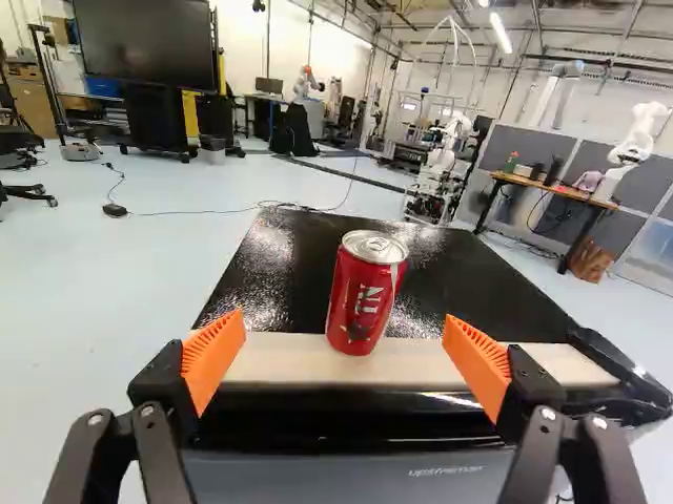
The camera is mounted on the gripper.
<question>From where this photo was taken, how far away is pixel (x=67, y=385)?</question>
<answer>Depth: 34.3 in.</answer>
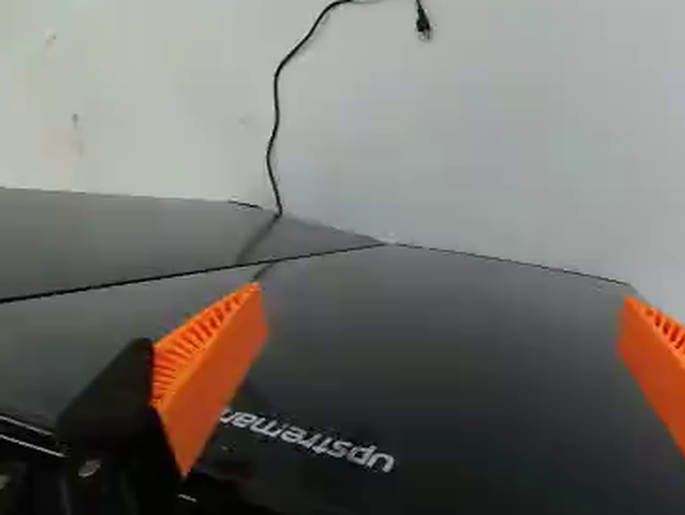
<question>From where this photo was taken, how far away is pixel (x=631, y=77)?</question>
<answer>Depth: 28.2 in.</answer>
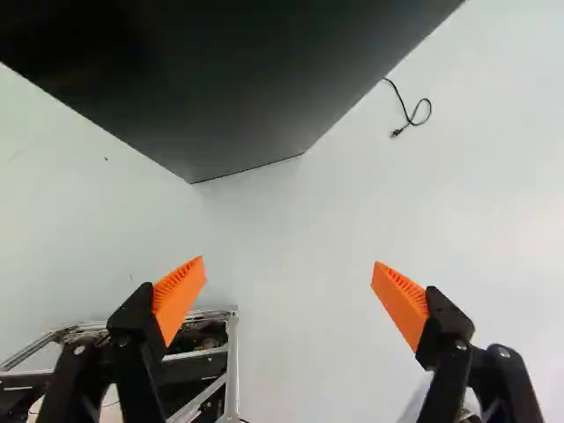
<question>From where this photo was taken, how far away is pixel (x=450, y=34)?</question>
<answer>Depth: 41.8 in.</answer>
